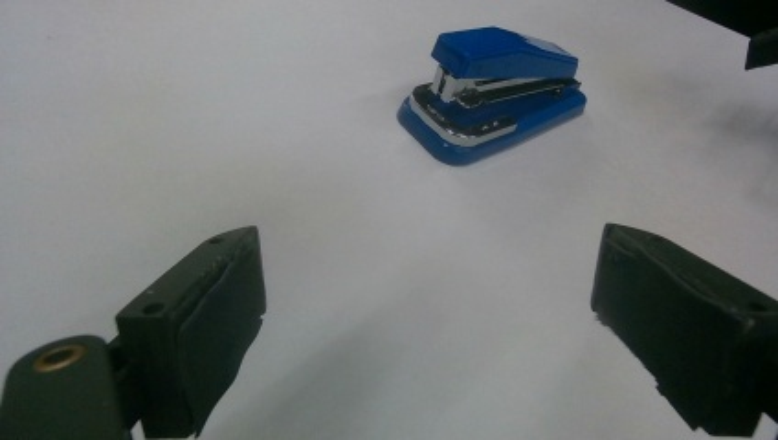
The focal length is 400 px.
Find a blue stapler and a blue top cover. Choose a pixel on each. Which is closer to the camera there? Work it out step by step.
Blue stapler: pixel (501, 94), depth ≈ 23.0 cm
Blue top cover: pixel (487, 52), depth ≈ 19.5 cm
Comparison: 19.5 < 23.0
Answer: blue top cover
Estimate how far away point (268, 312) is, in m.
0.15
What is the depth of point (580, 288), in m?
0.18
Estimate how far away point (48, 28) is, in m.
0.24
